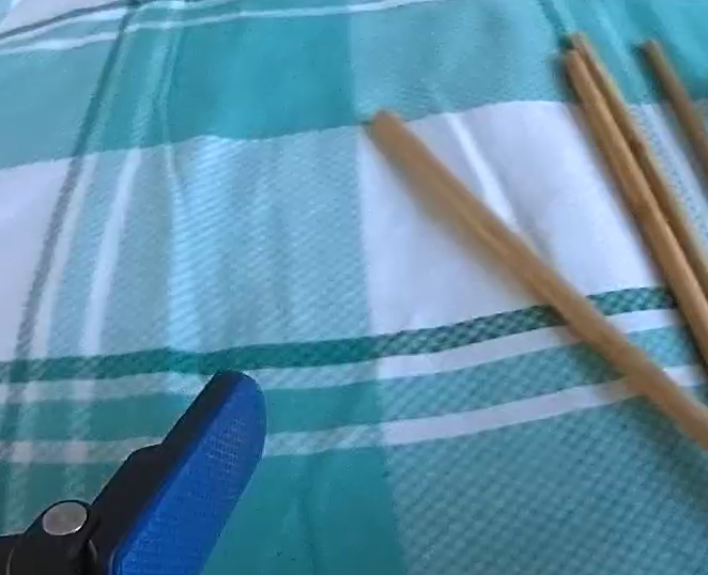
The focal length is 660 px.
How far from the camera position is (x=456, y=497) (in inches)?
5.27

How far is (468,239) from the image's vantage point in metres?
0.172

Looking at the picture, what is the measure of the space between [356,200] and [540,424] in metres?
0.081

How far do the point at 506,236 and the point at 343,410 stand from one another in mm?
63

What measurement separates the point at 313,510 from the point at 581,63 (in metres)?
0.165

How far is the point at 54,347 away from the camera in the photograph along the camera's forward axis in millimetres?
165

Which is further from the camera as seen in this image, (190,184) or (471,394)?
(190,184)

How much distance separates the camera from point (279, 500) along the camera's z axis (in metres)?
0.138

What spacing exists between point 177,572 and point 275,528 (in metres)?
0.048

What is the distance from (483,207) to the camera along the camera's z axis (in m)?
0.177

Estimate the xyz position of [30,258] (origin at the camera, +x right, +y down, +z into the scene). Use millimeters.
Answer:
(-99, -5, 184)

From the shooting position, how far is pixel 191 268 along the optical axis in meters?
0.176

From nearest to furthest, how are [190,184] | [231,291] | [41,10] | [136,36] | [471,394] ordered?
[471,394], [231,291], [190,184], [136,36], [41,10]

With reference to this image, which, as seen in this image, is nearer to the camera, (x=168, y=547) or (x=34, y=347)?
(x=168, y=547)

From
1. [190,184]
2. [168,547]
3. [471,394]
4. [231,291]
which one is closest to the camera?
[168,547]

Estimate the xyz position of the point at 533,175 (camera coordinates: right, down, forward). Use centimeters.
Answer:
(5.1, -3.2, 18.3)

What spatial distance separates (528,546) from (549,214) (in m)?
0.090

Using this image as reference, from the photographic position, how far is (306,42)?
0.232m

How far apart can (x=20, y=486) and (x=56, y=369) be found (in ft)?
0.108

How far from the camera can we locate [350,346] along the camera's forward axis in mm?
159

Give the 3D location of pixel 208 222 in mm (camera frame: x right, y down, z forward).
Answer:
(-42, -17, 185)

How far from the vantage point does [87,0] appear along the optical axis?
271 millimetres
